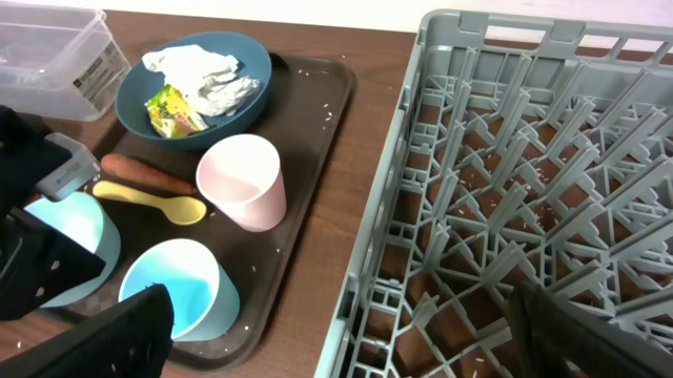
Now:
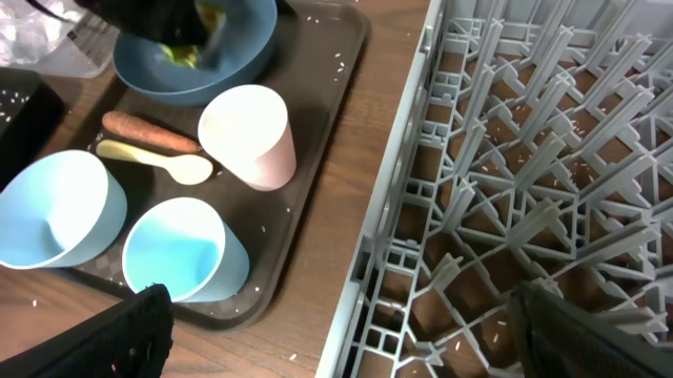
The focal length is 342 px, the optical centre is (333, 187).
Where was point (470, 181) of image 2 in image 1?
[447, 223]
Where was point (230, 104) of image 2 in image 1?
[228, 151]
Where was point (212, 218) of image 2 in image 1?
[207, 258]
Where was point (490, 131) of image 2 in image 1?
[465, 178]
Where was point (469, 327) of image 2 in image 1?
[449, 363]
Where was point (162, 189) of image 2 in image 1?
[158, 230]
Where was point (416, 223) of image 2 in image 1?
[399, 263]
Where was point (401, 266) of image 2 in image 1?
[384, 304]
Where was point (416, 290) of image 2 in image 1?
[399, 328]
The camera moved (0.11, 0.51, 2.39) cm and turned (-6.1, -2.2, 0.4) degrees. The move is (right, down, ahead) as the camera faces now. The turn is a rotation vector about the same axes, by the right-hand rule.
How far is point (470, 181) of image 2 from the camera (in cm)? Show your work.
Same point in image 1: (447, 223)
Lens distortion: small
Corrected for the turn = (447, 223) rotated by (6.1, 2.2, -0.4) degrees = (461, 186)
Shift in x = 461 - 470 = -9 px, too small to triangulate
Depth ≈ 31.7 cm
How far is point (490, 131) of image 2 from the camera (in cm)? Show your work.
Same point in image 1: (465, 178)
Lens distortion: small
Corrected for the turn = (465, 178) rotated by (6.1, 2.2, -0.4) degrees = (481, 140)
Shift in x = 481 - 490 = -9 px, too small to triangulate
Depth ≈ 33.9 cm
